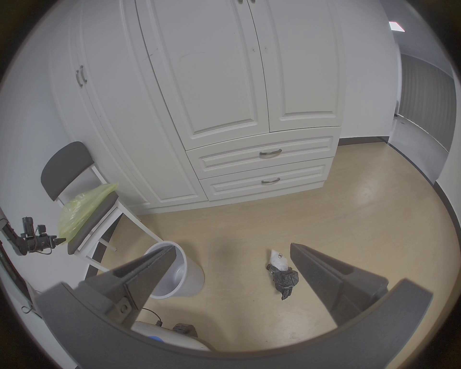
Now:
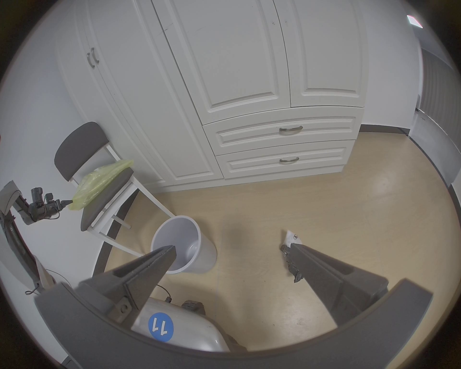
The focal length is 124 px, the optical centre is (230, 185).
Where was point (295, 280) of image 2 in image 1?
[283, 297]
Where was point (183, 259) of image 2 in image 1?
[171, 284]
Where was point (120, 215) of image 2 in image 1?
[105, 237]
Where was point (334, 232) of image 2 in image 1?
[318, 247]
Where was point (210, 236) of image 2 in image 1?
[197, 259]
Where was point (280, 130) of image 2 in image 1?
[260, 154]
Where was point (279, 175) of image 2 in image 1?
[262, 195]
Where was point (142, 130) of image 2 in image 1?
[127, 154]
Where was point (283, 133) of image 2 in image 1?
[263, 157]
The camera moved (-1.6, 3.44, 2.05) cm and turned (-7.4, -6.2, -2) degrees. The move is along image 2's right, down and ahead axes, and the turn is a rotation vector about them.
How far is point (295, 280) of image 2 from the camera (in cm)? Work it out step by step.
In image 1: (283, 297)
Lens distortion: too large to triangulate
Depth by eye ≈ 35.2 cm
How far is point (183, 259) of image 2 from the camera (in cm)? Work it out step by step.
In image 1: (171, 284)
Lens distortion: too large to triangulate
Depth by eye ≈ 56.3 cm
